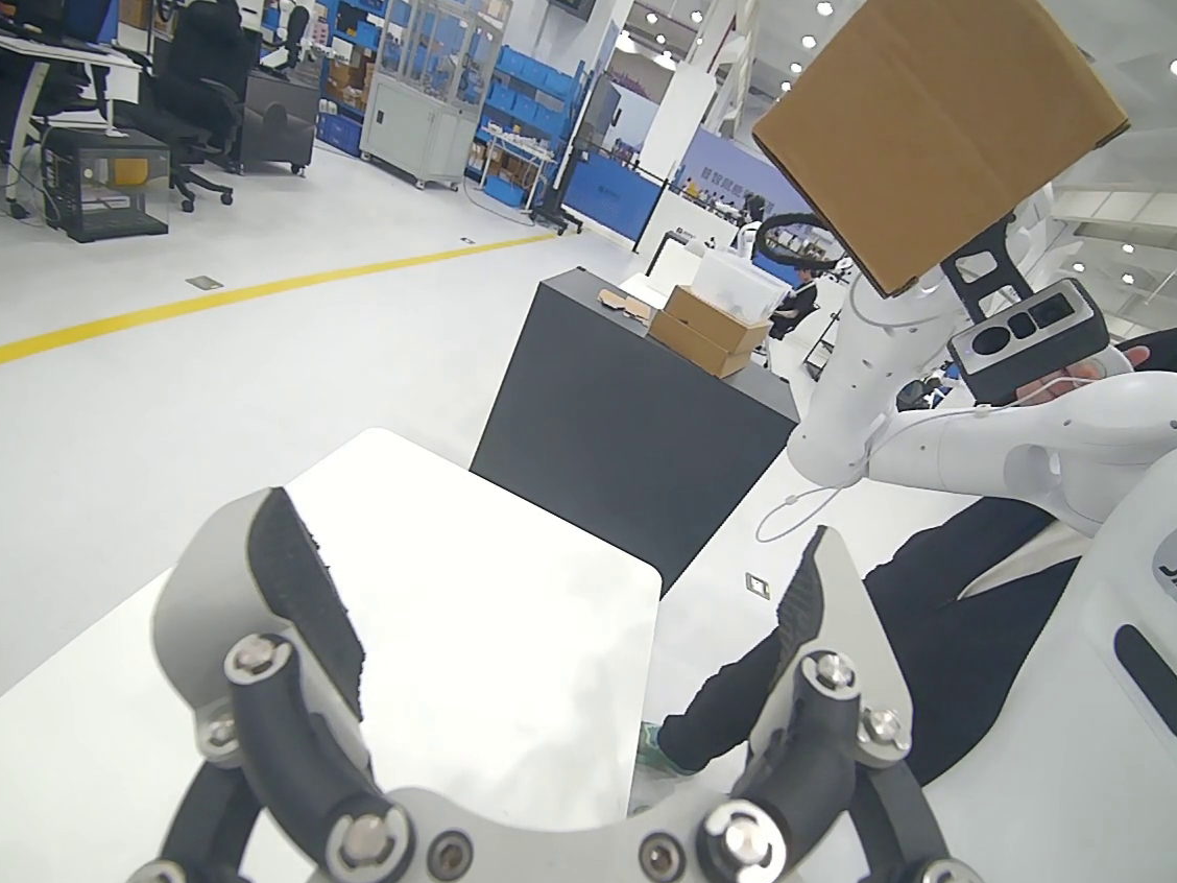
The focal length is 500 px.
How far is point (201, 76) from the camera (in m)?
2.717
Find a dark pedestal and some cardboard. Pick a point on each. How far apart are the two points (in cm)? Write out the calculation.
Dark pedestal: pixel (606, 430), depth ≈ 132.0 cm
Cardboard: pixel (950, 100), depth ≈ 14.0 cm
Gap in the image plane ≈ 7.9 cm
Depth gap = 132.0 − 14.0 = 118.0 cm
Straight-line distance = √(gap in the image plane² + depth gap²) = √(7.9² + 118.0²) = 118.3 cm
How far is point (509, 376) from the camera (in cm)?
133.3
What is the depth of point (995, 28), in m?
0.125
